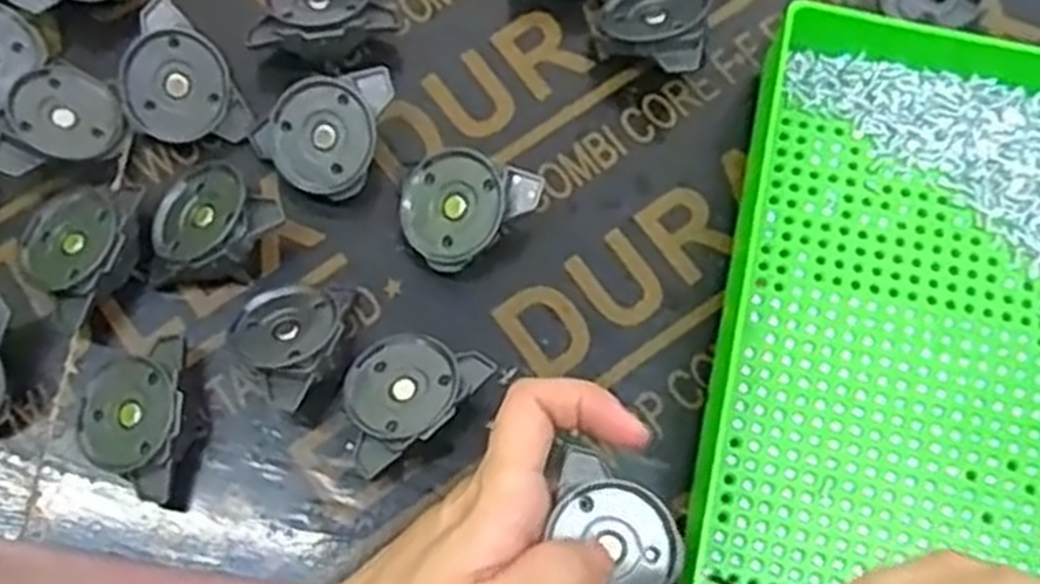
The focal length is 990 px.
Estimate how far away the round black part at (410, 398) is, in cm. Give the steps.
Opposite edges: (360, 475), (480, 354)
Real span: about 6.3 cm
Span in the image = sqrt((480 - 360)^2 + (475 - 354)^2) = 170 px
Distance from the camera = focal length * real span / span in the image = 990 * 6.3 / 170 = 36.7 cm
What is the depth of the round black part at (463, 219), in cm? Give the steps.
Opposite edges: (425, 266), (537, 174)
Real span: about 5.7 cm
Span in the image = sqrt((537 - 425)^2 + (266 - 174)^2) = 145 px
Distance from the camera = focal length * real span / span in the image = 990 * 5.7 / 145 = 38.9 cm
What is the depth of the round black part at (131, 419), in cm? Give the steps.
Opposite edges: (175, 332), (146, 499)
Real span: about 6.3 cm
Span in the image = sqrt((175 - 146)^2 + (499 - 332)^2) = 169 px
Distance from the camera = focal length * real span / span in the image = 990 * 6.3 / 169 = 36.9 cm
